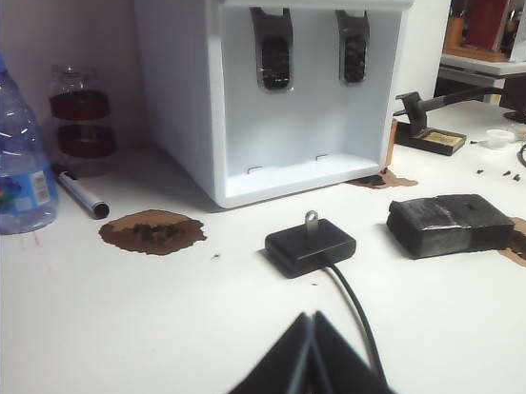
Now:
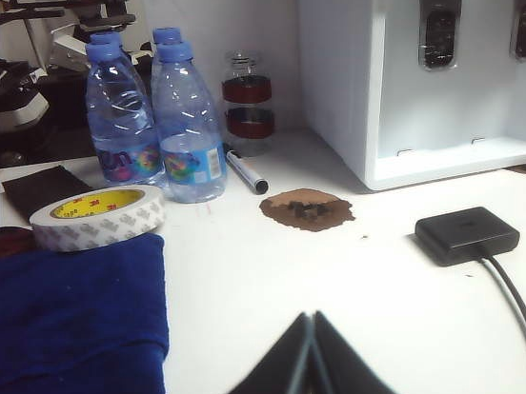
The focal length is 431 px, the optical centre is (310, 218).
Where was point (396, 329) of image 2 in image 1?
[247, 346]
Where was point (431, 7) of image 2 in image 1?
[264, 32]
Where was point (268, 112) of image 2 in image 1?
[107, 130]
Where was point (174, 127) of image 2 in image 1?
out of view
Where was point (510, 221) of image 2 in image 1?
[348, 230]
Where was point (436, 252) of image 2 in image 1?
[285, 265]
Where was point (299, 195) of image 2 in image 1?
[146, 217]
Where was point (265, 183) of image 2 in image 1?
[105, 206]
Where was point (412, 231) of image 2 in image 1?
[262, 246]
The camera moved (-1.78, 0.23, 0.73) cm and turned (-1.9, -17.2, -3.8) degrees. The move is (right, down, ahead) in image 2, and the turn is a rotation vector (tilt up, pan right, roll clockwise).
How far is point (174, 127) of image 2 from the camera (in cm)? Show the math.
In image 1: out of view, so can't triangulate
Depth by eye ≈ 45.2 cm
